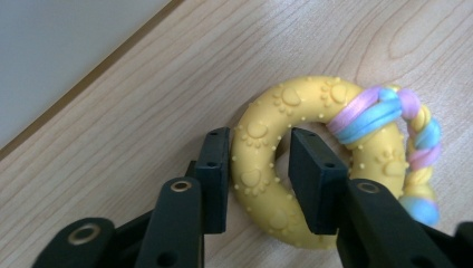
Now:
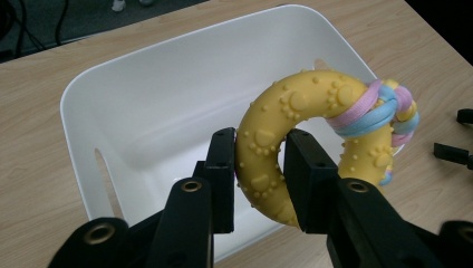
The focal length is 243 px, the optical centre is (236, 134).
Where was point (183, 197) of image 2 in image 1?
on the gripper
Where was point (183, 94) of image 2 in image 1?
out of view
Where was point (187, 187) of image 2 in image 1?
on the gripper
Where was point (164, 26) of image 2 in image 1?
out of view
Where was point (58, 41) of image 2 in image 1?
out of view
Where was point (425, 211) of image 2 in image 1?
out of view
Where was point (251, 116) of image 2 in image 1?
moved
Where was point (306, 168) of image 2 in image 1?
on the gripper
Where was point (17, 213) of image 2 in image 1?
out of view
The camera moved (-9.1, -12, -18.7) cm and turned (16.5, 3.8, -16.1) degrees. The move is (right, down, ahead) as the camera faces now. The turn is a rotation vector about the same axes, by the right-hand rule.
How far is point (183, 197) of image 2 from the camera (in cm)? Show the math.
In image 1: it moves with the camera, so can't triangulate
Depth ≈ 6.7 cm
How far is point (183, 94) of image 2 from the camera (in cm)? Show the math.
In image 1: out of view, so can't triangulate
Depth ≈ 29.5 cm
